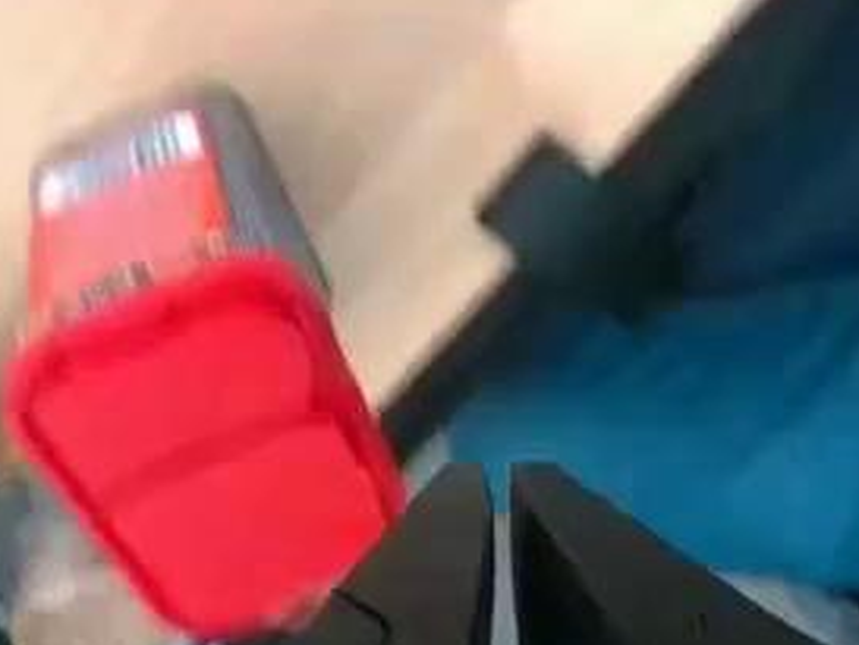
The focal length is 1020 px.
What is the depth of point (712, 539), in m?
0.594
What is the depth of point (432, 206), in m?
0.231
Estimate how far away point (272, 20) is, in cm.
20.2
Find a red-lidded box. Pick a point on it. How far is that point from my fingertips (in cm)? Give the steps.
Where the fingertips would meet: at (483, 513), depth ≈ 11.0 cm
Red-lidded box: at (174, 401), depth ≈ 14.7 cm
Forward = object depth − fingertip depth = 14.7 − 11.0 = 3.7 cm
Right of the fingertips ≈ -4.1 cm
Down from the fingertips ≈ -0.9 cm
Total distance = √(forward² + right² + down²) = √(3.7² + (-4.1)² + (-0.9)²) = 5.6 cm
